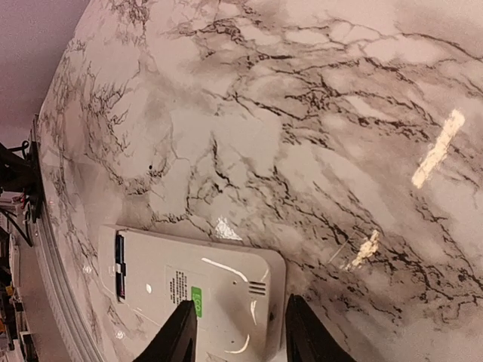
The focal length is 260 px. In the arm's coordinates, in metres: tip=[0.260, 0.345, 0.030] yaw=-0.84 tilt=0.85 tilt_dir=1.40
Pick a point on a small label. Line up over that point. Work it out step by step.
Small label: at (197, 292)
Where the gripper would land: (245, 307)
Error right in the image ≈ -0.027 m
Error up in the image ≈ 0.003 m
Image right, in the arm's axes = (cos(yaw), sin(yaw)) = (cos(-0.84), sin(-0.84)) = (0.667, -0.745)
Image up, in the arm's axes = (-sin(yaw), cos(yaw)) = (0.745, 0.667)
Move = error right × image right + error up × image up = -0.027 × (0.667, -0.745) + 0.003 × (0.745, 0.667) = (-0.016, 0.022) m
Target = tip + move = (0.260, 0.345) + (-0.016, 0.022) = (0.244, 0.367) m
Length of the move = √((-0.016)² + 0.022²) = 0.027 m
Already lined up (within 0.02 m)? 0.027 ≥ 0.02, so no
